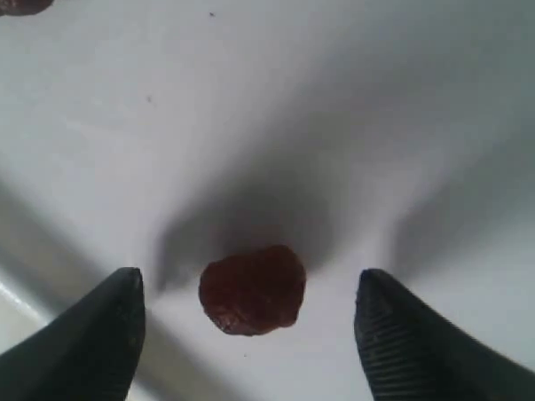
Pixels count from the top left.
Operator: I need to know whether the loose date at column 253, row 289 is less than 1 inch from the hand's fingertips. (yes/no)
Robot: yes
